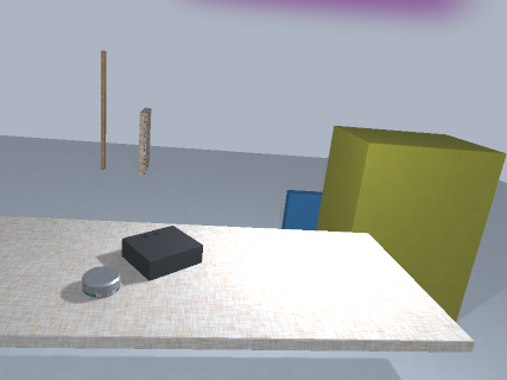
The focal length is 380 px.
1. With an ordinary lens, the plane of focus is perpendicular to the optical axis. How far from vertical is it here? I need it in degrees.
19
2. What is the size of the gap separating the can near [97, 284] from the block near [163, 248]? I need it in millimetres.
63
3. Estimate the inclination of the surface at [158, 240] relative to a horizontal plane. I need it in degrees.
1
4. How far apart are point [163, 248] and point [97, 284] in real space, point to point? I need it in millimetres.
194
